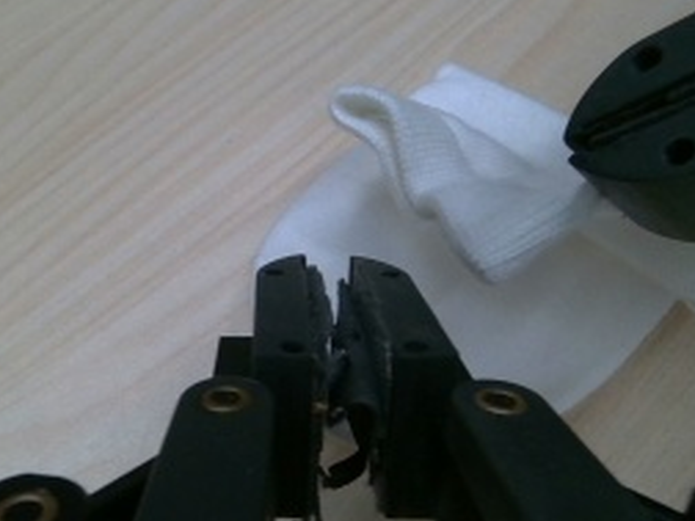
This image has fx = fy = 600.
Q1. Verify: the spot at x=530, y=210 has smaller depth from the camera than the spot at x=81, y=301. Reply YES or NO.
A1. YES.

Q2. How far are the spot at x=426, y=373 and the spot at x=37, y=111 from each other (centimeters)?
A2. Looks like 16.0 centimeters.

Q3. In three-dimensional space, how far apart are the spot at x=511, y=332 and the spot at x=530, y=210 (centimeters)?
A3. 3.0 centimeters

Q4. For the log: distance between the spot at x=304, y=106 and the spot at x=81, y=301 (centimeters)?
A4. It comes to 8.4 centimeters.

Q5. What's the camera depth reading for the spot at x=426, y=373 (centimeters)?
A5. 7.4 centimeters from the camera.

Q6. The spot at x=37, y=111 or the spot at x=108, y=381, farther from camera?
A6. Farther: the spot at x=37, y=111

